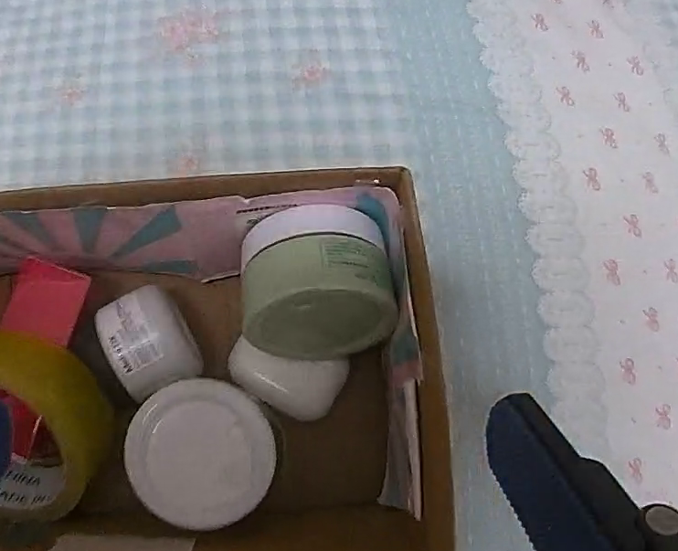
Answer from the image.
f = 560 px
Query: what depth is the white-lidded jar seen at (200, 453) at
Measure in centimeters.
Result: 21.7 cm.
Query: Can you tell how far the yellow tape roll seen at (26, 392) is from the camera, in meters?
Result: 0.203 m.
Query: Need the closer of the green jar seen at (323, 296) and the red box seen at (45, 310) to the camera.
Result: The green jar.
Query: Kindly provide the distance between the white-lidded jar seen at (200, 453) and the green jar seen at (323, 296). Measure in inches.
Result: 3.3 in.
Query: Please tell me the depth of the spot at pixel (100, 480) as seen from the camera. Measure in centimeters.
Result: 24.9 cm.
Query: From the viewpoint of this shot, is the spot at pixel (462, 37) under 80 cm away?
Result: Yes.
